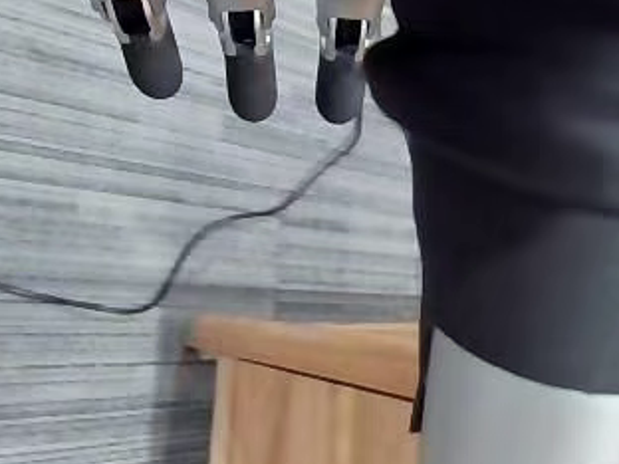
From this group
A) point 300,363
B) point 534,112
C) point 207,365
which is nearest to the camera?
point 534,112

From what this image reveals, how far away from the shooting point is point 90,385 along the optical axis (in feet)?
1.913

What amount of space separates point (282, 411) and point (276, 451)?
0.034m

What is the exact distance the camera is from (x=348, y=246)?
2.474 feet

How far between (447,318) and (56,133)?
56.6 centimetres

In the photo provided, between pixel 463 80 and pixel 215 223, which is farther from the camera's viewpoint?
pixel 215 223

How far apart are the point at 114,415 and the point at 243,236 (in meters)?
0.213

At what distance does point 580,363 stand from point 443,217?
0.023 metres

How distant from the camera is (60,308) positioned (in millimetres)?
573

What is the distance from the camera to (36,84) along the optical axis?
1.856ft

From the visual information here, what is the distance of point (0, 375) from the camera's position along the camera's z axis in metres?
0.550

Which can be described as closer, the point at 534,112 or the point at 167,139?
the point at 534,112

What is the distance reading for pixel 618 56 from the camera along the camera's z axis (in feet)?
0.164

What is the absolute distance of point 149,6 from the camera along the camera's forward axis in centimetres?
14.9

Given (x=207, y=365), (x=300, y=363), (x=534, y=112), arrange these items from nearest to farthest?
(x=534, y=112)
(x=300, y=363)
(x=207, y=365)

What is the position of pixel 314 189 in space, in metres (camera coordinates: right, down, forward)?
(0.007, -0.053, 0.728)

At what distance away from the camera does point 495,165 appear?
0.058 metres

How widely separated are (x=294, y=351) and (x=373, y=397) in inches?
4.56

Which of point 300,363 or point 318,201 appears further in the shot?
point 318,201

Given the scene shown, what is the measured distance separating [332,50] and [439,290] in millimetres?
95

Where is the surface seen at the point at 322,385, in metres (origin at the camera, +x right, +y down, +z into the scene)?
(0.011, 0.118, 0.474)

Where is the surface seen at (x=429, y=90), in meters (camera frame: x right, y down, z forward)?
(0.013, -0.015, 0.061)

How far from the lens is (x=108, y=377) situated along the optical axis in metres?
0.590
